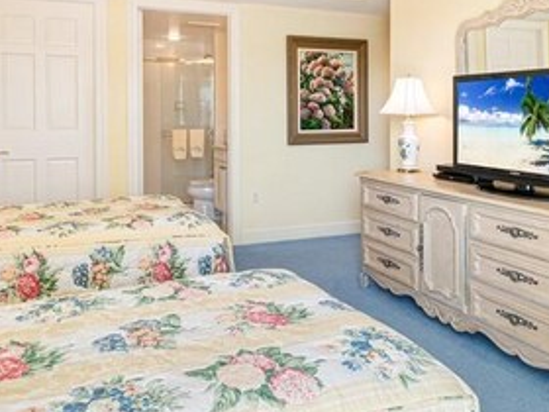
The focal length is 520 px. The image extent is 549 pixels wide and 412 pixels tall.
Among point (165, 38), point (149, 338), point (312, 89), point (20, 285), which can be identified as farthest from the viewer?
point (165, 38)

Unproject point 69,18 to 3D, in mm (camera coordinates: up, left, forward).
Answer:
(1549, 1668, 4101)

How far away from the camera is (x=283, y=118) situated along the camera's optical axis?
16.4ft

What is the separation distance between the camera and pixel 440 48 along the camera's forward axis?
11.9ft

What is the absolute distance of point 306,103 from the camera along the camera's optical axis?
5.04m

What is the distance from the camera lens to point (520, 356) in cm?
258

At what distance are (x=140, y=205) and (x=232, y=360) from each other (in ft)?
7.31

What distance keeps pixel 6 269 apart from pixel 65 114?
1.98m

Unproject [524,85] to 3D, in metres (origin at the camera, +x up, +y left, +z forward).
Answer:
(0.65, -1.34, 2.63)

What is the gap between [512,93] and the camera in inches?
107

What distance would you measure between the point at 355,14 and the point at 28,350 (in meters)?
4.56

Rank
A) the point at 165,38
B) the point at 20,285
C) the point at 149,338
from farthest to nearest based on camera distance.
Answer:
the point at 165,38 > the point at 20,285 > the point at 149,338

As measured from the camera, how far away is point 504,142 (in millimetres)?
2814

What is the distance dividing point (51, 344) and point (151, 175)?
502cm

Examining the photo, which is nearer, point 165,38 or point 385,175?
point 385,175

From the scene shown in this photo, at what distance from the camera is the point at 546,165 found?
2569 millimetres

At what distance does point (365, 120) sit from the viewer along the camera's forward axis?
5302mm

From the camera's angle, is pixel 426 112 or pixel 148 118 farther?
pixel 148 118

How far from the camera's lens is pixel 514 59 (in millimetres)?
2986

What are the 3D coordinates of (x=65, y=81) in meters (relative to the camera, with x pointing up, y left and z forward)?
(1.04, 1.70, 4.19)

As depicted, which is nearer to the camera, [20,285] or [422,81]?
[20,285]

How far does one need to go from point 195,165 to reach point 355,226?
231cm

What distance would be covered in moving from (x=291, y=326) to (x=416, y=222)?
5.99 feet
